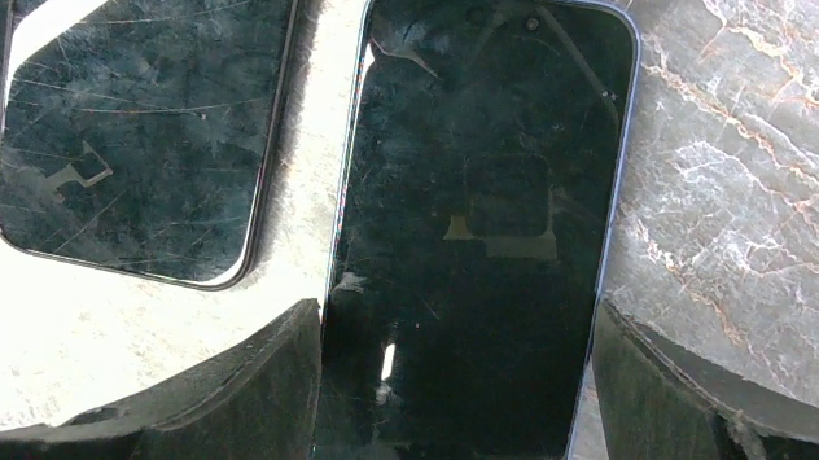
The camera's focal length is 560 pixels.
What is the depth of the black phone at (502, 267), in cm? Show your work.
Real size ≈ 7.0 cm
Edge pixels: (333, 241), (599, 283)
Apparent size = √((599 - 333)² + (283 - 241)²) = 269 px
Distance from the camera = focal length · real size / apparent size = 560 · 7.0 / 269 = 14.6 cm
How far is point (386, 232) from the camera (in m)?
0.144
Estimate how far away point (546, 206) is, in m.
0.143
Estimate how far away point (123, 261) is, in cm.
15.7
